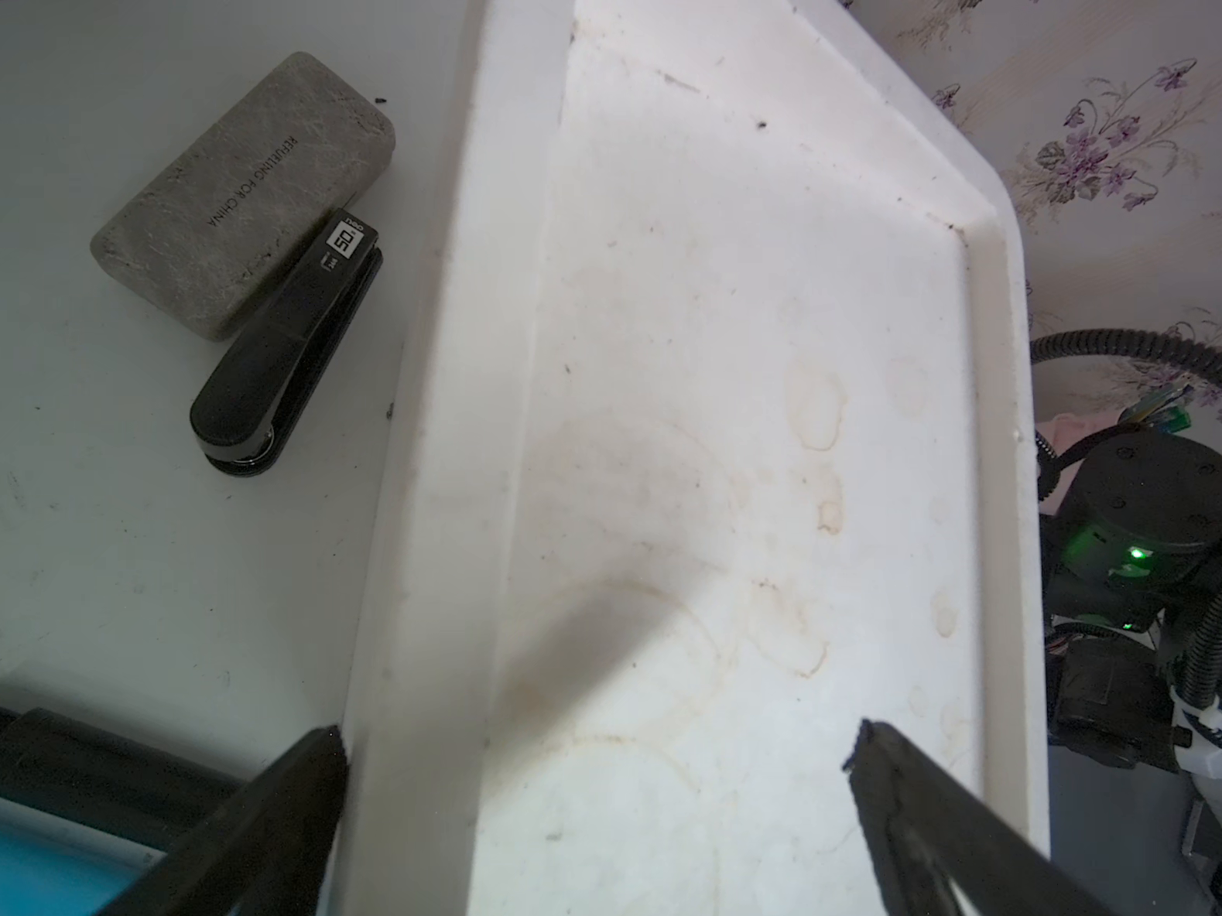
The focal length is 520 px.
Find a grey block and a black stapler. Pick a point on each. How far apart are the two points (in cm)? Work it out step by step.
Grey block: pixel (208, 237), depth ≈ 27.3 cm
Black stapler: pixel (255, 394), depth ≈ 25.2 cm
Offset across the image ≈ 8.9 cm
Depth offset = 27.3 - 25.2 = 2.1 cm
Straight-line distance = √(offset across the image² + depth offset²) = √(8.9² + 2.1²) = 9.1 cm
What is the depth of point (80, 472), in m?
0.27
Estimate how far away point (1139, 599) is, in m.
0.26
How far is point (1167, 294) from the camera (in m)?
0.54
